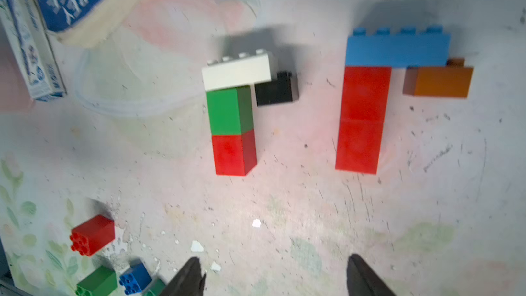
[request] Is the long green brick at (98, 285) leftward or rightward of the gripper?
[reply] Left.
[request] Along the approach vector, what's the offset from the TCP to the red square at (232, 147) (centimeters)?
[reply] Around 12.3 centimeters.
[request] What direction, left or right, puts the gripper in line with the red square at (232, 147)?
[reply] Left.
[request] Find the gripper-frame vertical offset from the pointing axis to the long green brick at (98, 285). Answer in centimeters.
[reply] Down by 25.4 centimeters.
